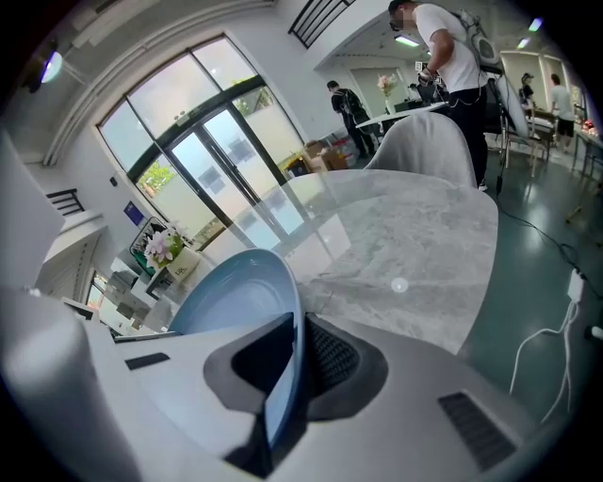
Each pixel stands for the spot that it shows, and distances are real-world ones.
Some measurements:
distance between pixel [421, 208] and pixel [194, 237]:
11.7 feet
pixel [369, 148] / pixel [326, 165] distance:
3.4 feet
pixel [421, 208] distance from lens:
0.4 feet
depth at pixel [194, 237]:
8.8 feet
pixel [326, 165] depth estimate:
7.6 feet
